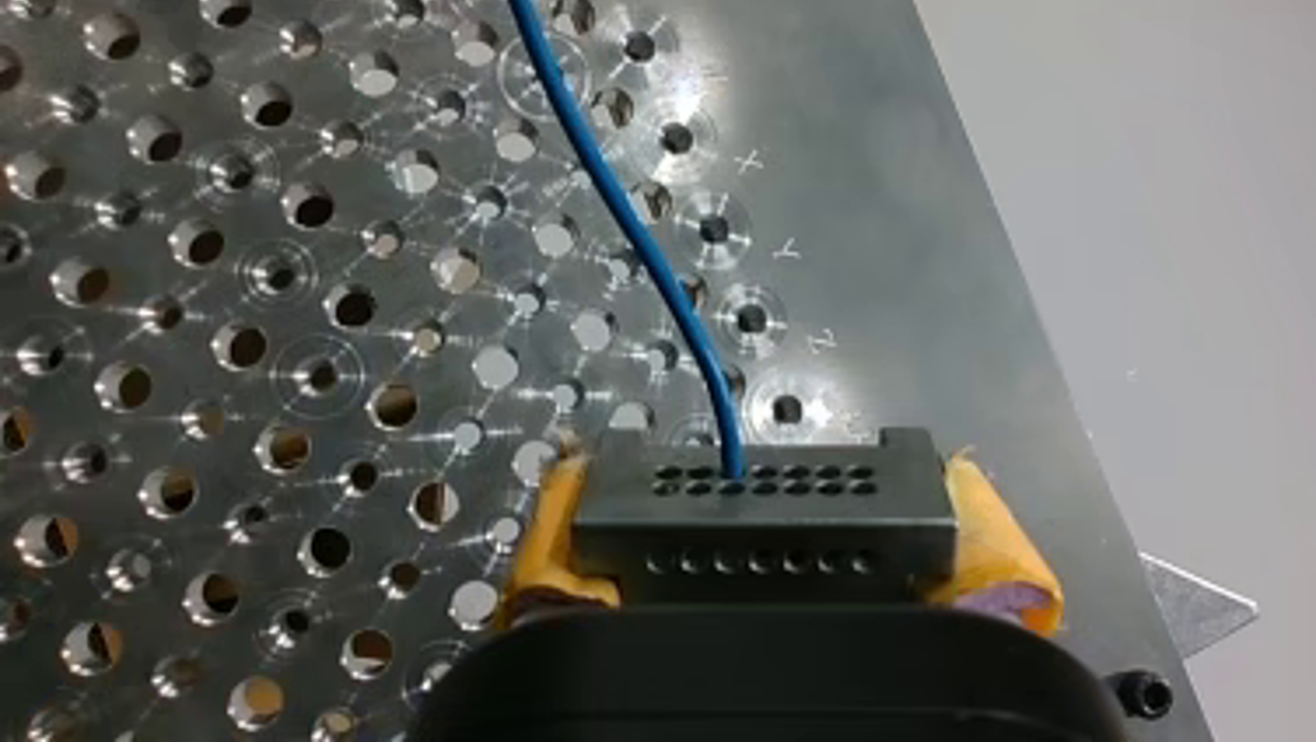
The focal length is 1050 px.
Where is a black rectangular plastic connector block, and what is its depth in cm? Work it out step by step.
Pixel: (831, 530)
Opposite edges: (575, 518), (949, 513)
Apparent size = sqrt((949 - 575)^2 + (518 - 513)^2) = 374 px
Real size ≈ 3.8 cm
Distance from the camera = focal length * real size / apparent size = 1050 * 3.8 / 374 = 10.7 cm
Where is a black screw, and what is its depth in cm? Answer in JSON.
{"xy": [1146, 694], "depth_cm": 22.7}
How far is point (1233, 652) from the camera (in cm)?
25.3
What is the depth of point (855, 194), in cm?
22.4
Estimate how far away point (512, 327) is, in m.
0.203
